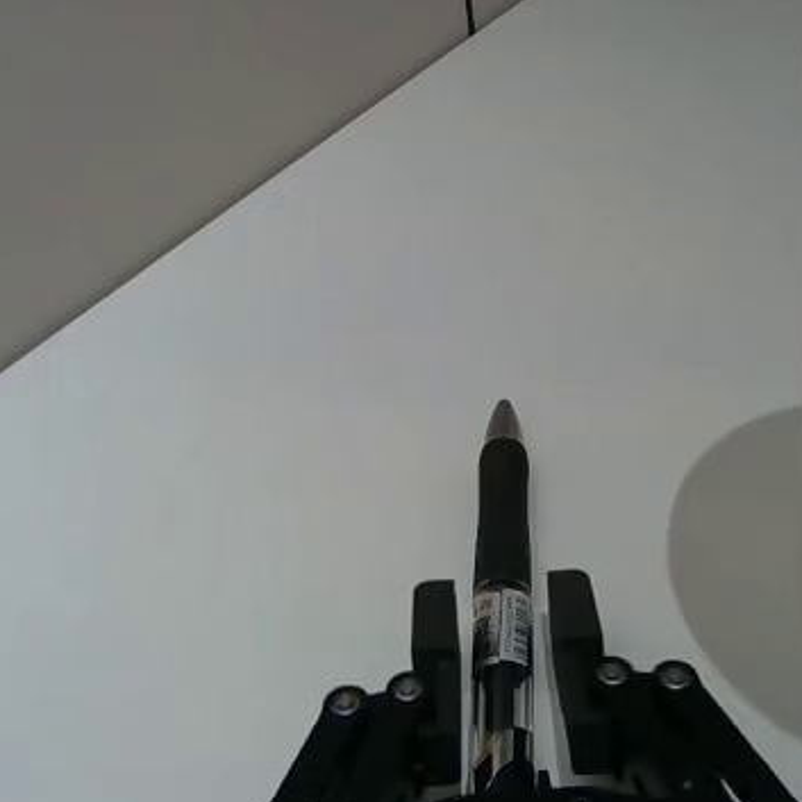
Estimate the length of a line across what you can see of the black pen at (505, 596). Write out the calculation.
True size ≈ 1.1 cm
Opposite edges: (473, 596), (530, 596)
Size in the image = 530 - 473 = 57 px
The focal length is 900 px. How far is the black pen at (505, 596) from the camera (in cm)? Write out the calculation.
Distance from the camera = focal length * true size / size in the image = 900 * 1.1 / 57 = 17.4 cm
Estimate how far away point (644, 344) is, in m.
0.246
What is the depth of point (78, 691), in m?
0.180
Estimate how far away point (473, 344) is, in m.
0.252
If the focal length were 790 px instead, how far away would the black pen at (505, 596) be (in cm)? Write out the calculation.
Distance from the camera = focal length * true size / size in the image = 790 * 1.1 / 57 = 15.2 cm
